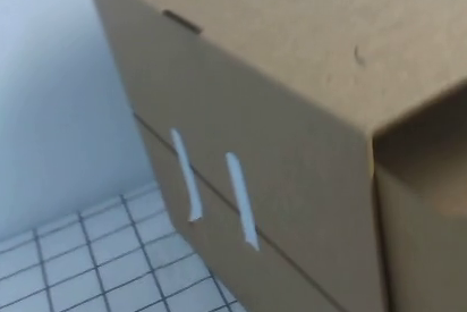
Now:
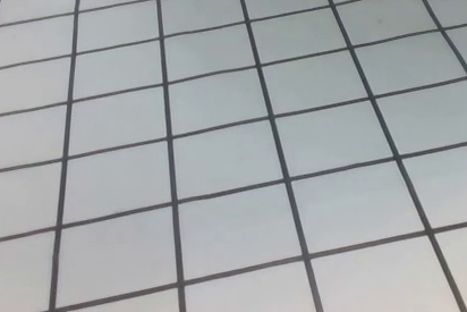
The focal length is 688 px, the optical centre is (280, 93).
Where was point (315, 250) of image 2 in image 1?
out of view
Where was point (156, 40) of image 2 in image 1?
out of view
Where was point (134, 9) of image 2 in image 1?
out of view
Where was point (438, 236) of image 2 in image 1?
out of view
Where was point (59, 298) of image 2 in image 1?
out of view
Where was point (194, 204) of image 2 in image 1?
out of view
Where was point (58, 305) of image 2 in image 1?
out of view
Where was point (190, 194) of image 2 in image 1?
out of view
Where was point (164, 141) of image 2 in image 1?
out of view
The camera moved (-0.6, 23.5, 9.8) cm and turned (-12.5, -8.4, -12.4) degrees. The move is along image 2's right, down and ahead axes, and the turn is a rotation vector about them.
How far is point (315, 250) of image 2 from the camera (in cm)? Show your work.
Match in image 1: out of view, so can't triangulate
Estimated depth ≈ 23.5 cm
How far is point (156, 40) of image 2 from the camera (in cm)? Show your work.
Match in image 1: out of view, so can't triangulate
Estimated depth ≈ 34.3 cm
